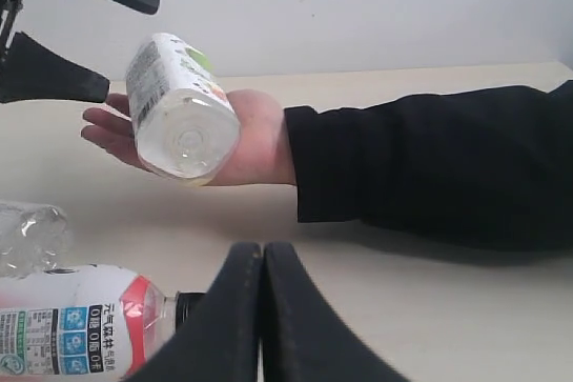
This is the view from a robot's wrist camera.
### How far forward along the gripper's pointing direction does the black sleeve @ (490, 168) sit relative to the gripper's fingertips?
About 20.7 centimetres along the axis.

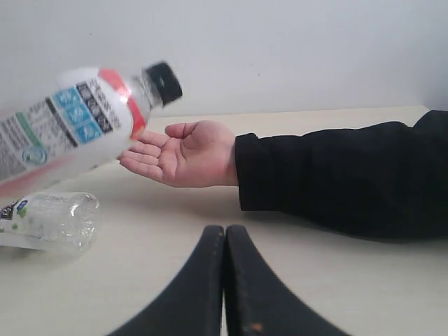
### How far forward along the gripper's pointing direction does the black sleeve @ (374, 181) sit relative to the gripper's fingertips?
About 20.3 centimetres along the axis.

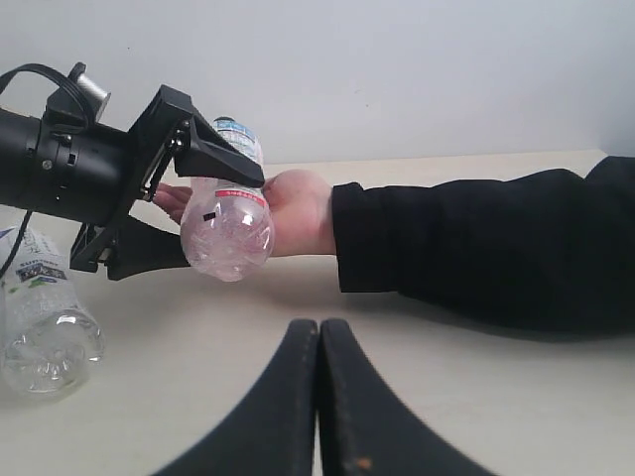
### How far forward along the gripper's pointing direction does the black sleeve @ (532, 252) sit relative to the gripper's fingertips?
About 21.0 centimetres along the axis.

